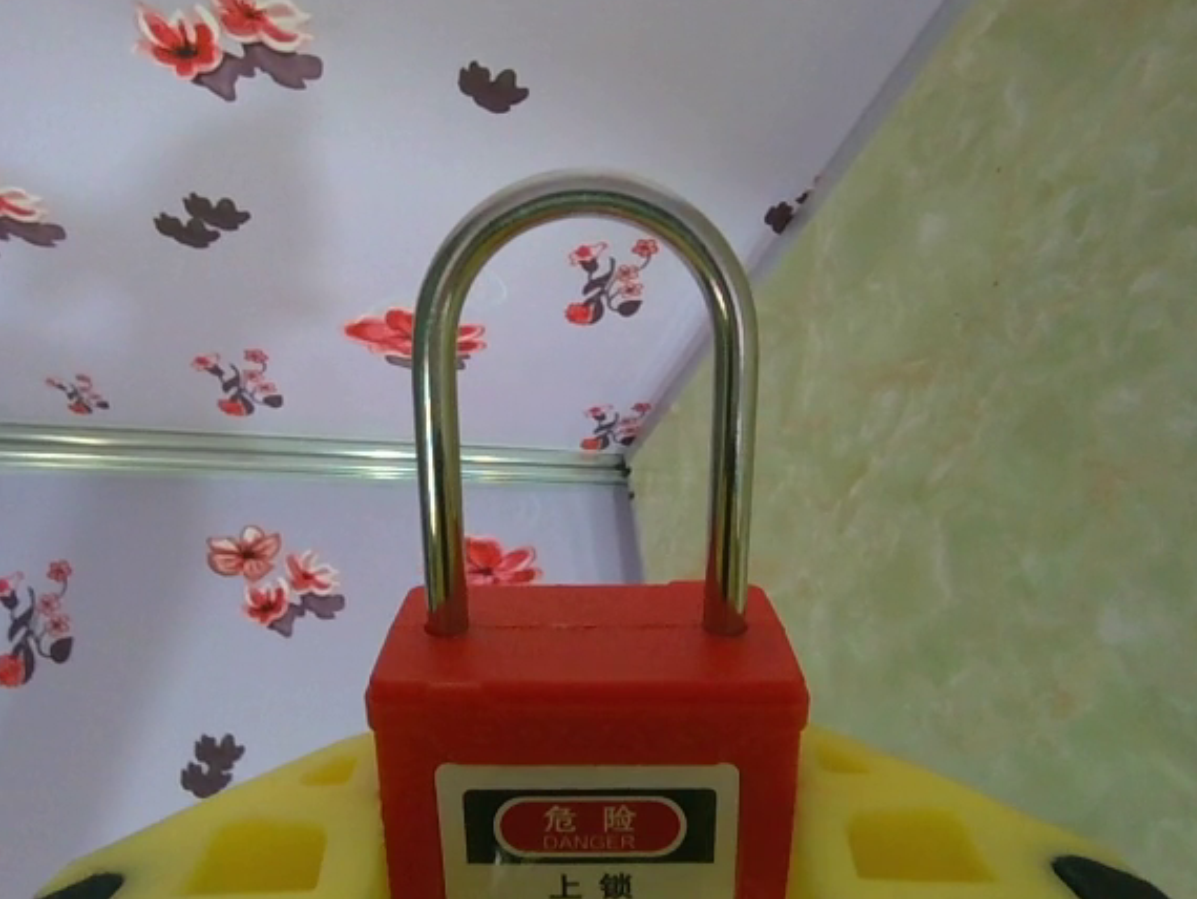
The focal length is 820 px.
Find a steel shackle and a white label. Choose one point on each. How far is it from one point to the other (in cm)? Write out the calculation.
Steel shackle: at (542, 200), depth ≈ 7.9 cm
White label: at (607, 862), depth ≈ 6.4 cm
Offset across the image ≈ 5.7 cm
Depth offset = 7.9 − 6.4 = 1.5 cm
Distance = √(offset across the image² + depth offset²) = √(5.7² + 1.5²) = 5.9 cm
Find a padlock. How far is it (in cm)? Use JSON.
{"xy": [589, 746], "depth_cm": 7.2}
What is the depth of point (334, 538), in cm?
83.9
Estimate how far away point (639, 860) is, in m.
0.064
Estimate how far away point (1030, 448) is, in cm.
36.2
